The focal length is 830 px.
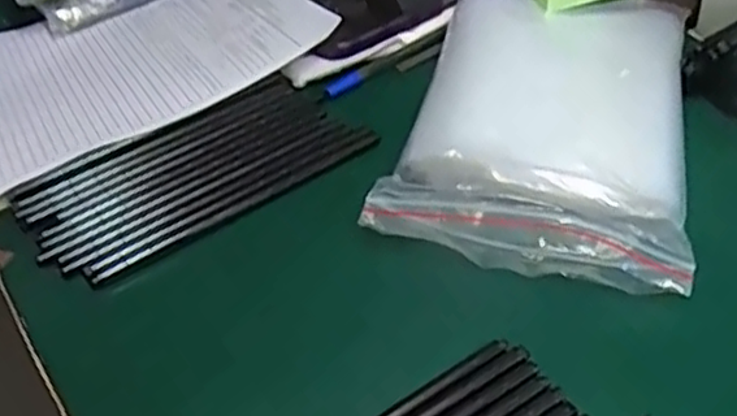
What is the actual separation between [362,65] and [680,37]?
0.656ft

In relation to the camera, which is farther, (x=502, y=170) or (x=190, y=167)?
(x=190, y=167)

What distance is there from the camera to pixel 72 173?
0.464 metres

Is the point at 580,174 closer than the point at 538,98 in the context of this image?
Yes

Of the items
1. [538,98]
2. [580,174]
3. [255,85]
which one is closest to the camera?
[580,174]

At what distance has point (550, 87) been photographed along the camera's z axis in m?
0.454

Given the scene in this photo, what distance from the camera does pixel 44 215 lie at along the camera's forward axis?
450 millimetres

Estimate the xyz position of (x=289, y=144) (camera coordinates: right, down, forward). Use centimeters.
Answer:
(-4.6, -3.7, 48.4)

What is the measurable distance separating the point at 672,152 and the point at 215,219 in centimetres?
24.6

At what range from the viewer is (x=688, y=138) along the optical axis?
1.458ft

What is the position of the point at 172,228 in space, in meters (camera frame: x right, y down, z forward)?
(-0.105, 0.011, 0.441)

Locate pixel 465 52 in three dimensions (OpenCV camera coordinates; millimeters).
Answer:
(57, -91, 487)

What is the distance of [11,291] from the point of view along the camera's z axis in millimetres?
424

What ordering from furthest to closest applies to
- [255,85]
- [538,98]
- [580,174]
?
1. [255,85]
2. [538,98]
3. [580,174]

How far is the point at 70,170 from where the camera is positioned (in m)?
0.465

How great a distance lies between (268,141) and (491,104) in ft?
0.437

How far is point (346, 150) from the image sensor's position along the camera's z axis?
0.479 metres

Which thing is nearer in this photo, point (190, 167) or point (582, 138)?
point (582, 138)

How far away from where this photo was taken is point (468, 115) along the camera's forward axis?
442 millimetres

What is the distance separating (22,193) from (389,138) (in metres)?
0.208

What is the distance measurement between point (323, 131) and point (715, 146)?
0.220m

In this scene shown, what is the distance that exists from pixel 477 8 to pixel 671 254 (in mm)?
222

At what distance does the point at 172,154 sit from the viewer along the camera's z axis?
18.86 inches
